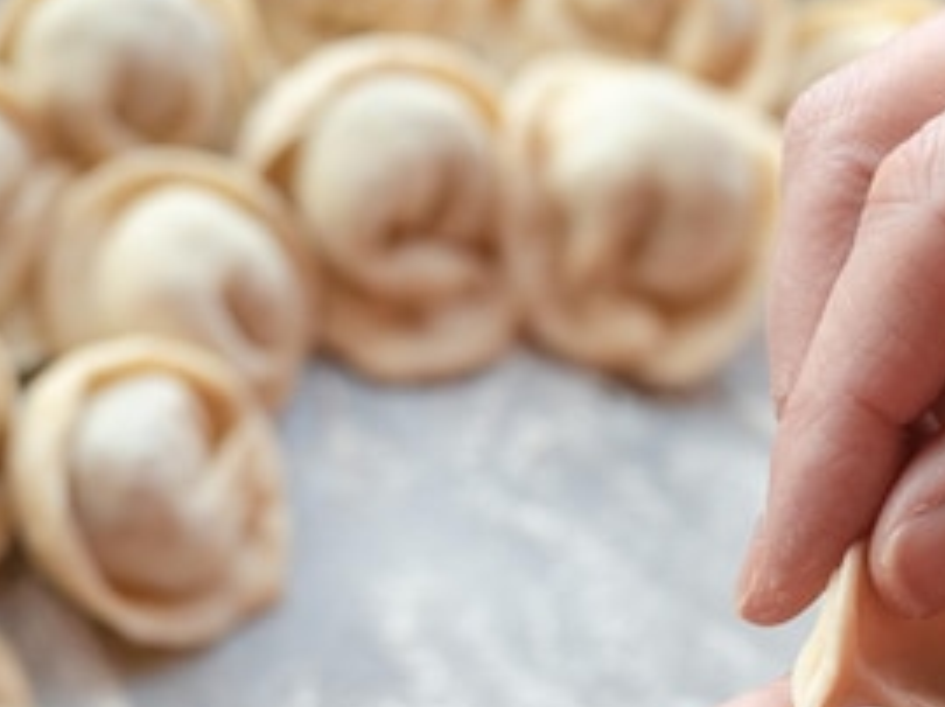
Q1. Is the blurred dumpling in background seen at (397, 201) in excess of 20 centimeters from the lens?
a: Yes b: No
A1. a

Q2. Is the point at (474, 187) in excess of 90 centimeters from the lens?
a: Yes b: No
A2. b

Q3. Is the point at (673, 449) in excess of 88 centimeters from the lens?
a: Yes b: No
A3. b

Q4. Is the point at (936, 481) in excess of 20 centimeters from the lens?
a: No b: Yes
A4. b

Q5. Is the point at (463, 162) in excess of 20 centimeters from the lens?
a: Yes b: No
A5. a

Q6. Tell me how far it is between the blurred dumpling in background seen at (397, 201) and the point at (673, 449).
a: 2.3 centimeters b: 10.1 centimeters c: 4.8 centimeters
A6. c

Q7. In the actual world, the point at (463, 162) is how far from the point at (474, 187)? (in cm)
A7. 0.5 centimeters

